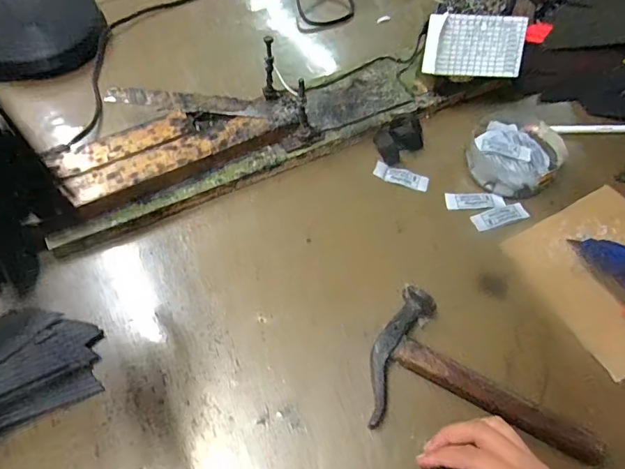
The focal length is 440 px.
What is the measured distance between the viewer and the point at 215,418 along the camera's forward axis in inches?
14.05

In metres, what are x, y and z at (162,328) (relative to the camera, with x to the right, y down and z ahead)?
(-0.136, 0.084, 0.395)

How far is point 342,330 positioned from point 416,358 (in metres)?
0.070

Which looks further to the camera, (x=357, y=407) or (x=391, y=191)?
(x=391, y=191)

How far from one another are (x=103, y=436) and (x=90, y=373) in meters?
0.054

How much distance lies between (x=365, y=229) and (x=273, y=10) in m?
0.395

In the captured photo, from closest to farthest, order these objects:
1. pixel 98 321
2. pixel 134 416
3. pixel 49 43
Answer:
pixel 134 416 → pixel 98 321 → pixel 49 43

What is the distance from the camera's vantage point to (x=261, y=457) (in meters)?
0.343

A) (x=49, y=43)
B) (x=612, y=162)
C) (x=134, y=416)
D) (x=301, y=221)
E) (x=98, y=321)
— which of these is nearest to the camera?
(x=134, y=416)

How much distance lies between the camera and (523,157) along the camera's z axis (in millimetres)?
487

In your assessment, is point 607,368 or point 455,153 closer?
point 607,368

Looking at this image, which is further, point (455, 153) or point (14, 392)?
point (455, 153)

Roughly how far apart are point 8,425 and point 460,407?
36.7 cm

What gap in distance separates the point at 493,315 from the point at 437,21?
1.027ft

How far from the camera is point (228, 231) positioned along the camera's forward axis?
0.458 meters

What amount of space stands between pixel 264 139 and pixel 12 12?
420 mm

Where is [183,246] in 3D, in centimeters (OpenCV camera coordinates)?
(-13.1, 1.2, 44.5)

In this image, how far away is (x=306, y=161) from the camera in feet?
1.635

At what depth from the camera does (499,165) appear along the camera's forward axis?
48.6 centimetres

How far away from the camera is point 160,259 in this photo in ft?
1.428

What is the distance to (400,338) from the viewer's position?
37.6 cm

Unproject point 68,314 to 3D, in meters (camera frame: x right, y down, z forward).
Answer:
(-0.223, 0.073, 0.399)

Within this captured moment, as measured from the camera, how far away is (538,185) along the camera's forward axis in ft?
1.572
